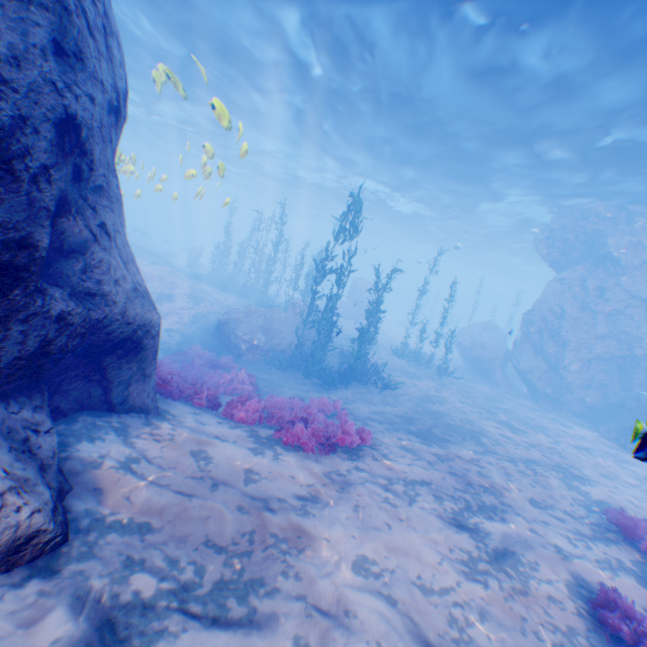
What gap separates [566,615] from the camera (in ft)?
14.7

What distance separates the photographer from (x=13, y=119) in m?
2.90

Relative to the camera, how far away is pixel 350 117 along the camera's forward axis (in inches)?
741

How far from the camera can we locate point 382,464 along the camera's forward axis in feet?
23.4

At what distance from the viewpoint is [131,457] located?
4645 millimetres

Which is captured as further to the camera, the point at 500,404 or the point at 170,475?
the point at 500,404

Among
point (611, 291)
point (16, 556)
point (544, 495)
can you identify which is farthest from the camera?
point (611, 291)

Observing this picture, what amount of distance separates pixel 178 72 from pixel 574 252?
89.7 ft

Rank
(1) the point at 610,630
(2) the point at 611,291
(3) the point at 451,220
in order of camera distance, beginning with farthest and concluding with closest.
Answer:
(3) the point at 451,220 → (2) the point at 611,291 → (1) the point at 610,630

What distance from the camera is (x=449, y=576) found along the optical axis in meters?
4.54

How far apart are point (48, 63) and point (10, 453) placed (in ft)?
13.0

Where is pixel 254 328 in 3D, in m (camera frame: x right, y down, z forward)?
(-3.57, 0.23, 16.66)

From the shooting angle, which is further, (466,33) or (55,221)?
(466,33)

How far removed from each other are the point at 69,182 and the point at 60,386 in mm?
2789

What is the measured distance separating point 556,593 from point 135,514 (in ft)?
19.9

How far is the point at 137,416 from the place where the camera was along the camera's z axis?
5.64m

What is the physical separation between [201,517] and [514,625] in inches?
165

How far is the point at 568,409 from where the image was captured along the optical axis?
61.5 ft

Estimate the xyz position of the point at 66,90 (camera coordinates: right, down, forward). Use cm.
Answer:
(-294, -267, 370)

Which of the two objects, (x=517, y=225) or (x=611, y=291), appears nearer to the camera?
(x=611, y=291)

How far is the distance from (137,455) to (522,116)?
18602mm

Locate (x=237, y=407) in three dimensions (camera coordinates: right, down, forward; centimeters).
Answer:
(-212, 207, 792)

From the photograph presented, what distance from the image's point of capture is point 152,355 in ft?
19.4
